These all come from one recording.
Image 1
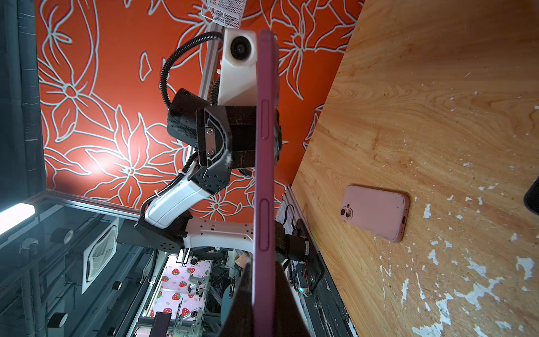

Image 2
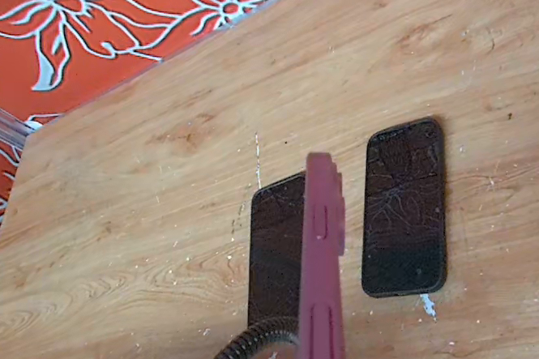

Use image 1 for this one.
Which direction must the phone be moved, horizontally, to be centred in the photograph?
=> left
